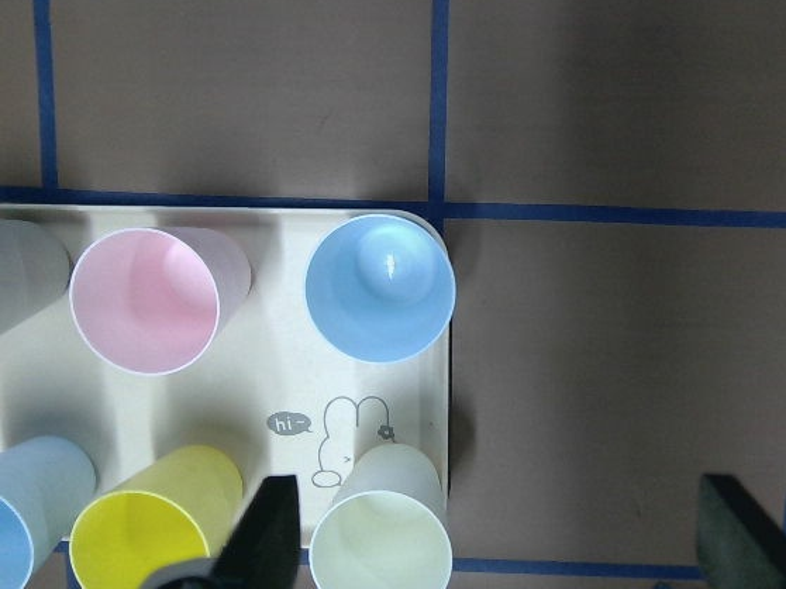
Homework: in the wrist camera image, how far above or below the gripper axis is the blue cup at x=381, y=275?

Up 16 millimetres.

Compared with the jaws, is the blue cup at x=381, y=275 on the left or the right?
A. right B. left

B. left

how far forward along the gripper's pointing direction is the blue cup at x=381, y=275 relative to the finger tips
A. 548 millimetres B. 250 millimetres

B. 250 millimetres

